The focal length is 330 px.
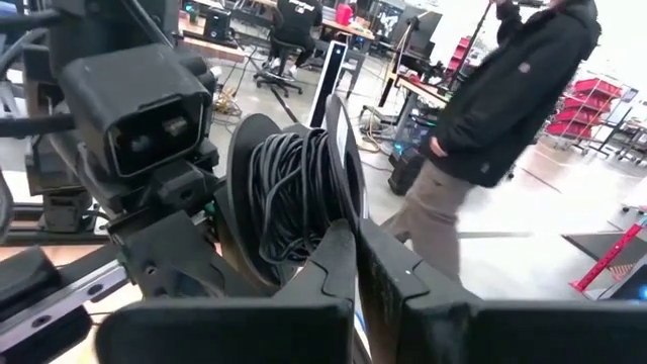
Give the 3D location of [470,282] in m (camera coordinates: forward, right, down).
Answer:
(2.099, 0.962, 0.674)

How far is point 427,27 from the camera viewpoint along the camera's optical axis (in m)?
3.491

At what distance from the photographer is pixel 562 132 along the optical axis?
4.617 m

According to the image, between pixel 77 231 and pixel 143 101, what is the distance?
1.463ft

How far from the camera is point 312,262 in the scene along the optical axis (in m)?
0.072

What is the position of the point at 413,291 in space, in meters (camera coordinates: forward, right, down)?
(0.060, 0.017, 0.021)

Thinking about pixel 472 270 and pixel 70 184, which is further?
pixel 472 270

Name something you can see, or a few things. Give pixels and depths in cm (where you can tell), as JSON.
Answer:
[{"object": "person", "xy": [494, 120], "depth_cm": 95.4}, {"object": "black spool", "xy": [293, 197]}]

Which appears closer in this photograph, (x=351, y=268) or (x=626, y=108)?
(x=351, y=268)

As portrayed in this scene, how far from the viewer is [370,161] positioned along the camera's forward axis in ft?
11.345

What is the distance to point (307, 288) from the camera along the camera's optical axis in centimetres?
6.1

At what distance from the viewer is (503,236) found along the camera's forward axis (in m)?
2.818

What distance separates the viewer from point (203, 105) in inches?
6.45

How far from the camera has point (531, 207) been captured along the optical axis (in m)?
3.540

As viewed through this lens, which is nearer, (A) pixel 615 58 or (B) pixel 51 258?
(B) pixel 51 258

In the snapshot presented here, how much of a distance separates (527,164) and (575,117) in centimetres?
85.9

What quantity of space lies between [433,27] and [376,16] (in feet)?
3.447

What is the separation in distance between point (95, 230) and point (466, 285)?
2115mm
